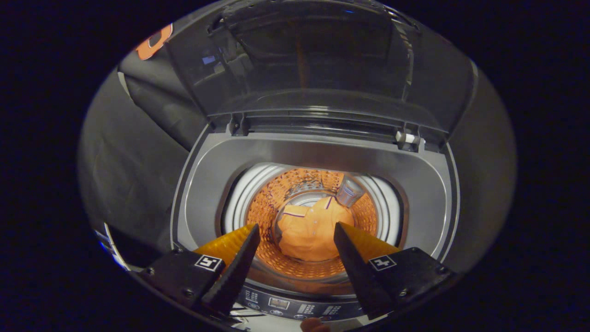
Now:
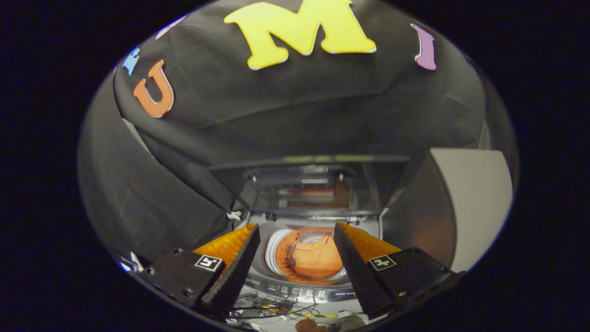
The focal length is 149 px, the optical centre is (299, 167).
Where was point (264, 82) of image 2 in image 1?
out of view
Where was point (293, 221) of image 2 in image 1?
[279, 132]
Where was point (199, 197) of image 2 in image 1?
[175, 146]
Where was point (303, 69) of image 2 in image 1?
out of view
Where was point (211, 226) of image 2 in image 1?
hidden
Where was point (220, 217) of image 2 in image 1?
hidden
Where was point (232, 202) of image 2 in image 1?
hidden
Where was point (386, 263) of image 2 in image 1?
on the gripper
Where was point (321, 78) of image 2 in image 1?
out of view
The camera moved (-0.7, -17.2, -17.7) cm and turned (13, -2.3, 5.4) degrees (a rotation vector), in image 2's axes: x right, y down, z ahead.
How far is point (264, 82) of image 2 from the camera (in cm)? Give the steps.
In image 1: out of view, so can't triangulate
Estimated depth ≈ 36.9 cm
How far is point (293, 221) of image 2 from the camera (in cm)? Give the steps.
In image 1: (279, 132)
Lens distortion: too large to triangulate
Estimated depth ≈ 37.9 cm
